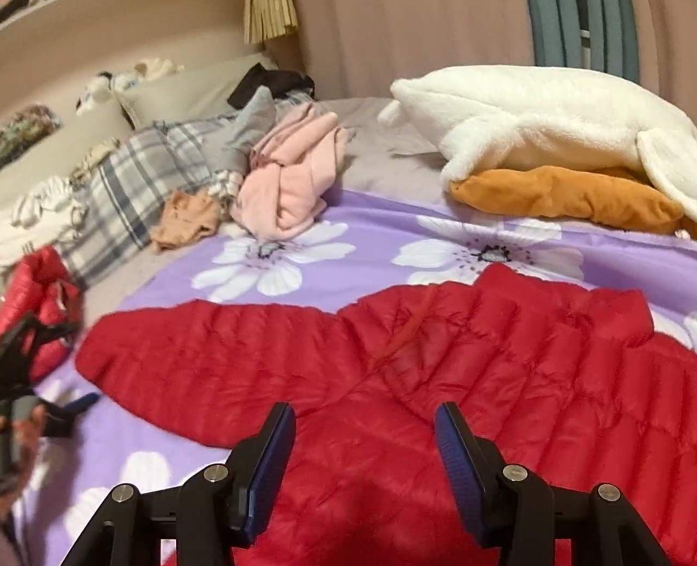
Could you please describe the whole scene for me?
A red quilted jacket lies spread across a purple sheet with white flowers, with two dark gripper jaws at the bottom edge of the view. Behind it are a large white plush toy on something orange-brown, crumpled clothes, pillows and plaid fabric. Part of another dark gripper can be seen at the left edge, near another piece of red quilted fabric.
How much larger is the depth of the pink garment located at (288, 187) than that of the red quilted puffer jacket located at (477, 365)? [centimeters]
I'd say 32.4 centimetres.
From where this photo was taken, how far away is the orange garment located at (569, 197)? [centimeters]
The camera is 31.1 centimetres from the orange garment located at (569, 197).
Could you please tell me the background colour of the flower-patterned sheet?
The flower-patterned sheet has a purple background.
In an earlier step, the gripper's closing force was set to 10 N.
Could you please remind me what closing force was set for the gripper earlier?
It was set to 10 N.
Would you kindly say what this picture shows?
The picture shows a red quilted jacket spread out on a bed in front of a gripper, with other fabric items and a white plush toy behind it.
